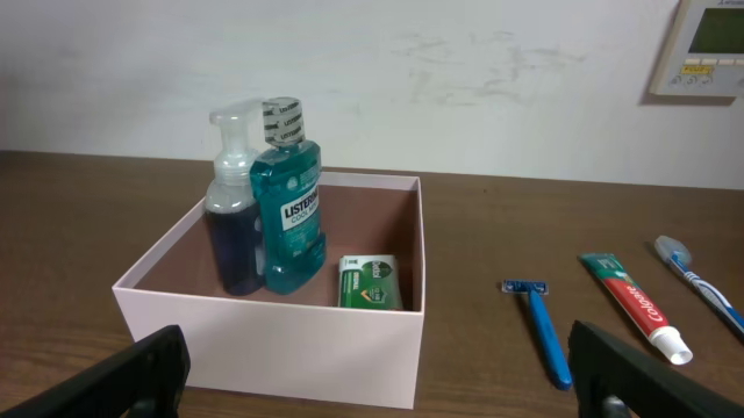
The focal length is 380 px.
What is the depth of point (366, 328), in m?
0.220
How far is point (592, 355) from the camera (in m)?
0.084
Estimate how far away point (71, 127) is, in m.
0.657
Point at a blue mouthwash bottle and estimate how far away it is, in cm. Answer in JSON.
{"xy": [285, 172], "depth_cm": 30.0}
